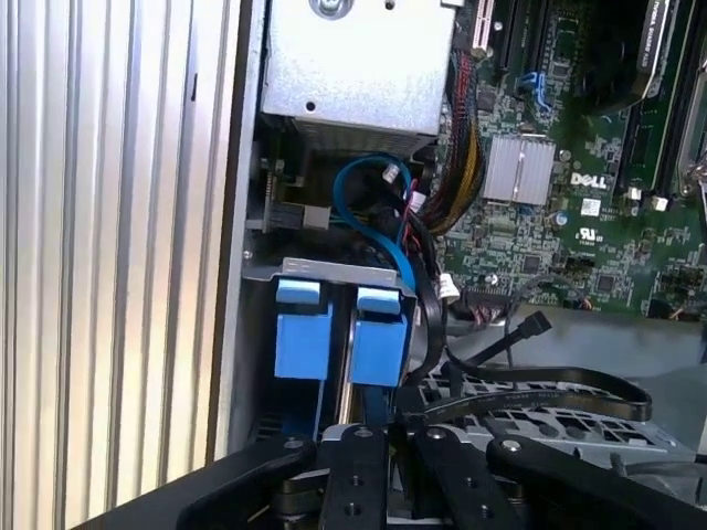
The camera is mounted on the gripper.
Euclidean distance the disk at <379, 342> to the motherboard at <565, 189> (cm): 20.6
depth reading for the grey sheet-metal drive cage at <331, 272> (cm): 16.8
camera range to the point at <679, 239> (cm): 31.1
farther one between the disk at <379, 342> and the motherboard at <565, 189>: motherboard
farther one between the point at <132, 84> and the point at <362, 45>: point at <132, 84>
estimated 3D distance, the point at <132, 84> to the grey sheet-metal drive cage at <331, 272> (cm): 23.7
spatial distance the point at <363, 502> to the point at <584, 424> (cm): 24.1
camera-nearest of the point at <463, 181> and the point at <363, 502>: point at <363, 502>
